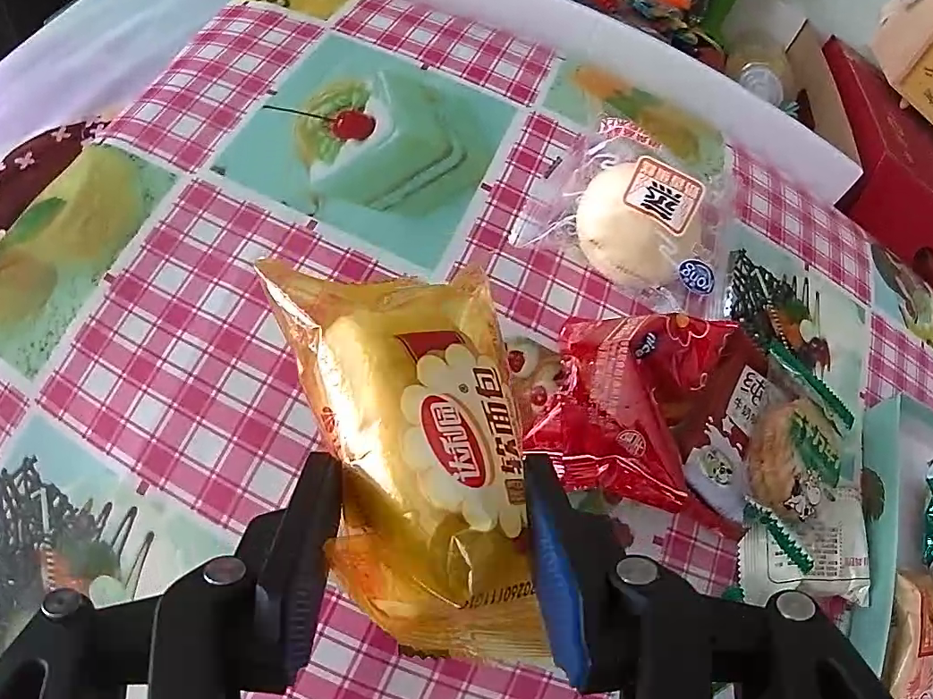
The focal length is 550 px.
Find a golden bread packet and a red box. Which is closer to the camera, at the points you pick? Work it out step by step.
Golden bread packet: pixel (403, 361), depth ≈ 11.2 cm
Red box: pixel (885, 204), depth ≈ 33.7 cm
Compare the depths: 11.2 < 33.7
Answer: golden bread packet
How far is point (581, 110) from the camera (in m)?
0.28
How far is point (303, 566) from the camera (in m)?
0.08
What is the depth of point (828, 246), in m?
0.28
